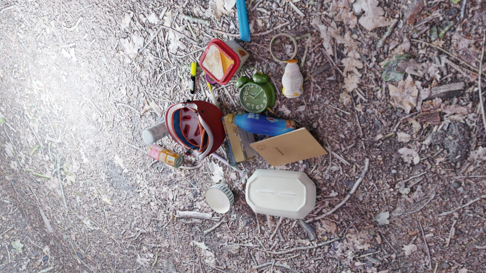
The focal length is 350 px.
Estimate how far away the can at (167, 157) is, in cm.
143.6
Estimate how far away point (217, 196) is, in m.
1.329
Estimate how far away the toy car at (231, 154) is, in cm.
127.5
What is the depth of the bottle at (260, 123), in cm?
110.3
